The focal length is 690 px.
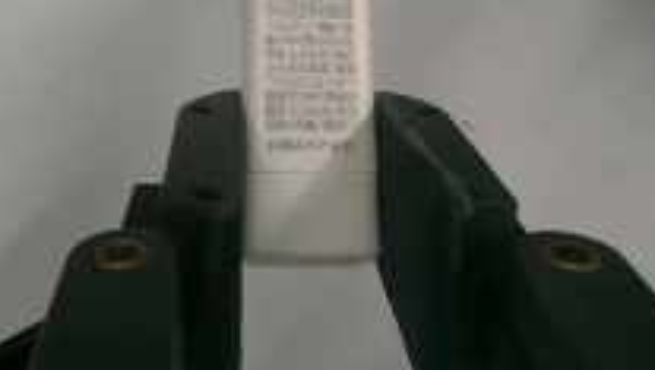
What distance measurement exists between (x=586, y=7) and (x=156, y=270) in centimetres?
20.2

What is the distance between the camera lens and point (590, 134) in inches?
8.30

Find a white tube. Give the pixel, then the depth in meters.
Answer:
[308,4], 0.102 meters

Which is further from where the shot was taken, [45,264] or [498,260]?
[45,264]

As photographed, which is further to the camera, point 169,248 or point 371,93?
point 371,93

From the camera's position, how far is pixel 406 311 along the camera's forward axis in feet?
0.312

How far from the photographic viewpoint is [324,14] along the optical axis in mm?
102

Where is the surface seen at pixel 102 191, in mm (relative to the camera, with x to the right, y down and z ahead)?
(-55, 2, 162)

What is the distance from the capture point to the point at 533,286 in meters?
0.073

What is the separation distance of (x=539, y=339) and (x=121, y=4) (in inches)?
5.98

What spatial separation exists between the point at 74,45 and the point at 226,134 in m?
0.100

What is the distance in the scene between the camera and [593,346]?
0.064 meters

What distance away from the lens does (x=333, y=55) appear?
10.1 centimetres

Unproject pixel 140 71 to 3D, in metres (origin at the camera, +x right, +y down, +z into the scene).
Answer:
(-0.050, -0.030, 0.177)

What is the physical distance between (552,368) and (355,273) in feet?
0.351

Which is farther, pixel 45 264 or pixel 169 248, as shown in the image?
pixel 45 264

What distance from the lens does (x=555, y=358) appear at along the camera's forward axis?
66 mm

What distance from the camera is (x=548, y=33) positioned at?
0.731 ft
